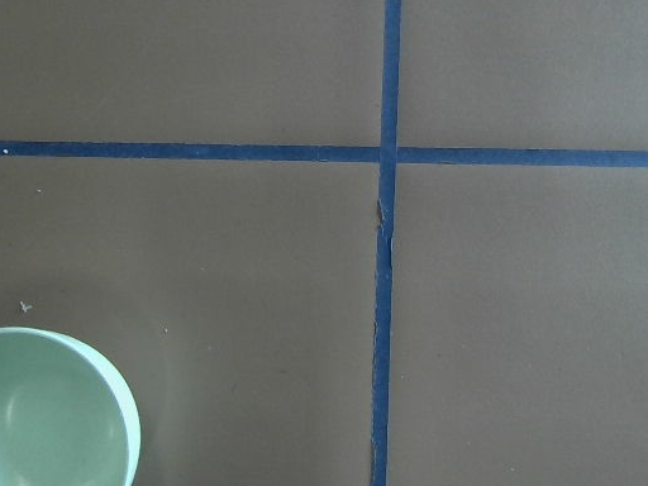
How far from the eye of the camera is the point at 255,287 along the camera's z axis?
1.231 ft

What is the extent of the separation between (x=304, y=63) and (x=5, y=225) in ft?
0.73

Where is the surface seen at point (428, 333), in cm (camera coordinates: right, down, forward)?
(6.5, 5.6, 36.4)

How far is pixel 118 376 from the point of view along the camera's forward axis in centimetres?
36.2

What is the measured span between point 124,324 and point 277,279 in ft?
0.34

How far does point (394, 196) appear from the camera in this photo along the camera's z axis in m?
0.37

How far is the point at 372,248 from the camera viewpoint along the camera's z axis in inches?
14.48

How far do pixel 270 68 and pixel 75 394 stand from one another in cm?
24.3

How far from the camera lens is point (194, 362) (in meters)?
0.38

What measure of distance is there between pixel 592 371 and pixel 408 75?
0.22 meters

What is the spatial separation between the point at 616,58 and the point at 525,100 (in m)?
0.06

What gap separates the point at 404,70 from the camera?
0.37m

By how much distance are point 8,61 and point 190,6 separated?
128mm

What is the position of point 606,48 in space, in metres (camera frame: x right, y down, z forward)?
(0.175, -0.120, 0.354)

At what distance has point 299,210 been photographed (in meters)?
0.37

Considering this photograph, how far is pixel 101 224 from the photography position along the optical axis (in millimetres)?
386

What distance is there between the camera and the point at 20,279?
39.1 centimetres

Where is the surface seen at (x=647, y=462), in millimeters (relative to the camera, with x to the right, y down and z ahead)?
(195, 133, 350)
